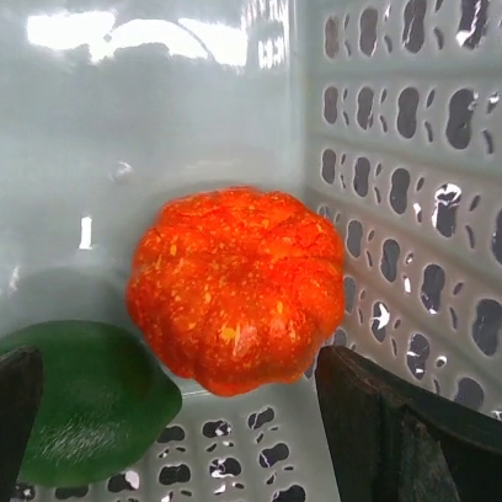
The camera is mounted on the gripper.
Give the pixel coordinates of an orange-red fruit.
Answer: x=236, y=287
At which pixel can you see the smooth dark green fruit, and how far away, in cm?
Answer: x=89, y=399, 18 cm
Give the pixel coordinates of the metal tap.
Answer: not in frame
